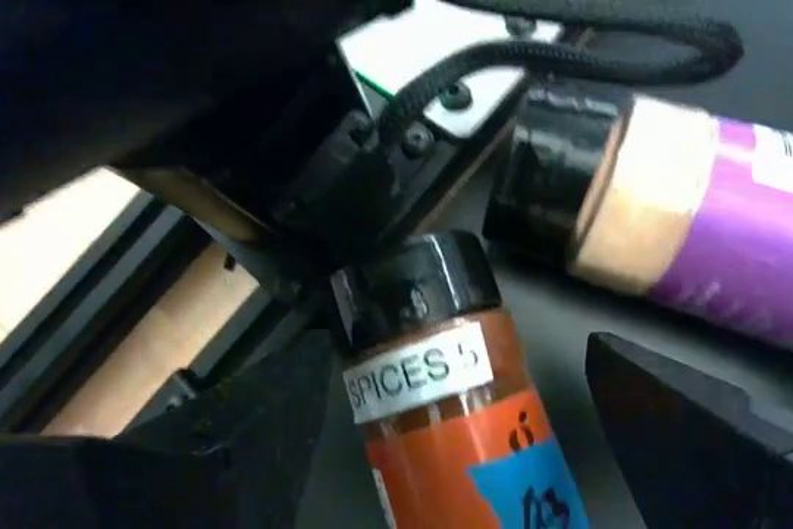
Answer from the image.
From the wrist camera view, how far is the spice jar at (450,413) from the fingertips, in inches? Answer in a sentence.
The distance from the fingertips to the spice jar at (450,413) is 0.6 inches.
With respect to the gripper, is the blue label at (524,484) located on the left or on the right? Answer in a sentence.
In the photo, the blue label at (524,484) is found to the right of the gripper.
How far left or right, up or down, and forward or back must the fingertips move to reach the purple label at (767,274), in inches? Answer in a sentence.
Expressed in the hand's own frame, the displacement to the purple label at (767,274) is 2.7 inches right, 0.8 inches up and 0.1 inches back.
